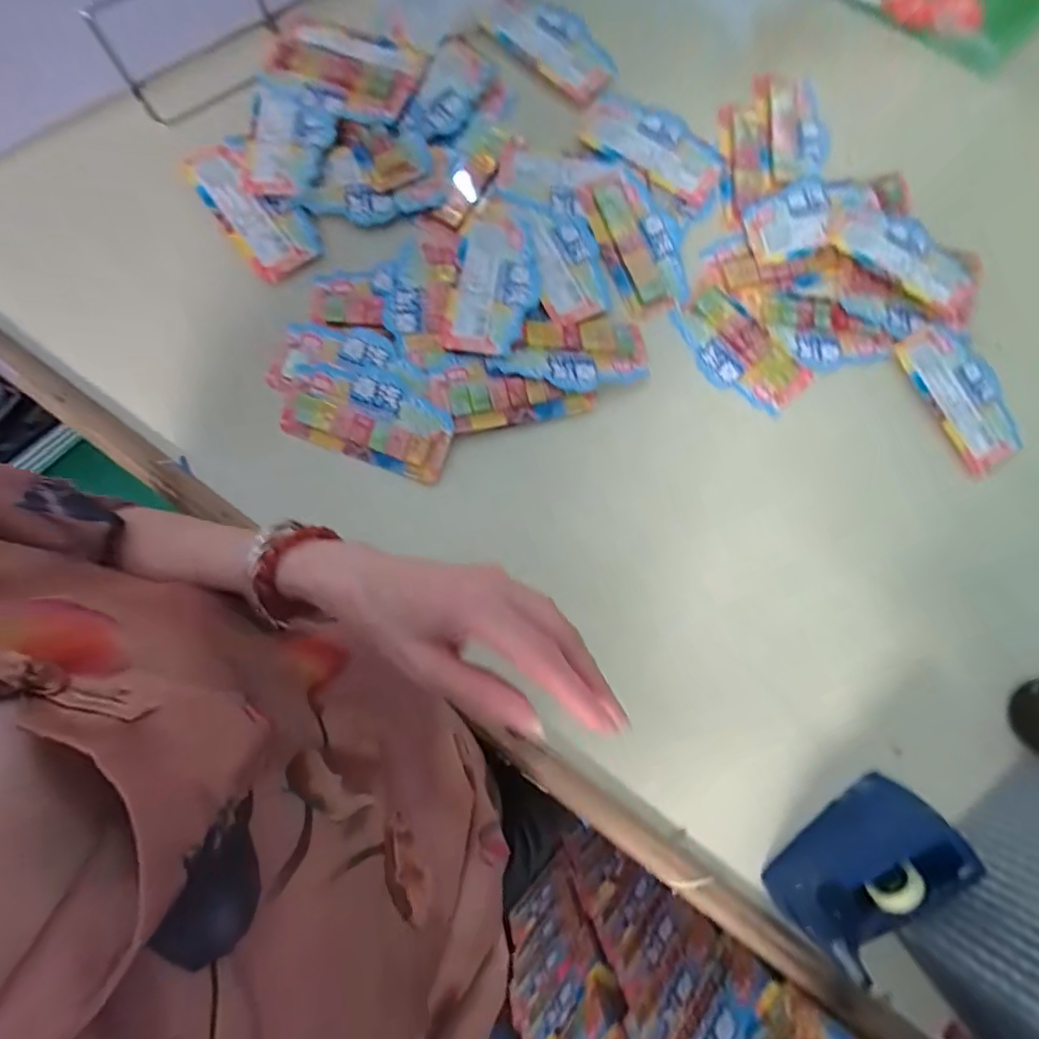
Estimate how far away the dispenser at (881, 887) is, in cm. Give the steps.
Edges: (806, 936), (935, 810)
Actual size ≈ 13.7 cm
Apparent size = sqrt((935 - 806)^2 + (936 - 810)^2) = 180 px
Focal length ≈ 550 px
Distance from the camera = focal length * actual size / apparent size = 550 * 13.7 / 180 = 41.9 cm
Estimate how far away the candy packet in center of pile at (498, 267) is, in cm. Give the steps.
Edges: (509, 200), (486, 357)
Actual size ≈ 14.7 cm
Apparent size = sqrt((509 - 486)^2 + (357 - 200)^2) = 159 px
Distance from the camera = focal length * actual size / apparent size = 550 * 14.7 / 159 = 50.8 cm
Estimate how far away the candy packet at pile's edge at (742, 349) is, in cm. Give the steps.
Edges: (685, 303), (788, 405)
Actual size ≈ 14.1 cm
Apparent size = sqrt((788 - 685)^2 + (405 - 303)^2) = 145 px
Distance from the camera = focal length * actual size / apparent size = 550 * 14.1 / 145 = 53.5 cm
